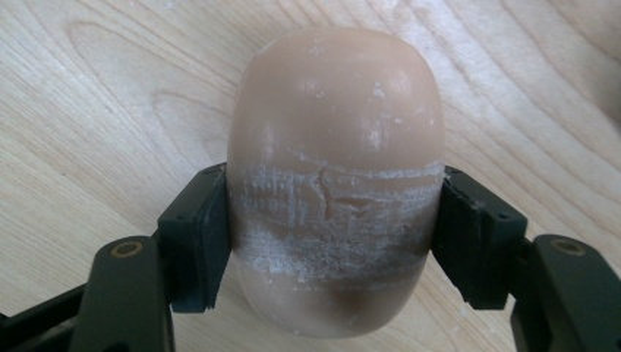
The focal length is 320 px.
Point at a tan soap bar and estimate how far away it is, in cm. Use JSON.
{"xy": [336, 176], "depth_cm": 6.5}
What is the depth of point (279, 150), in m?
0.066
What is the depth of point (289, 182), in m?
0.066
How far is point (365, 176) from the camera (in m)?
0.066
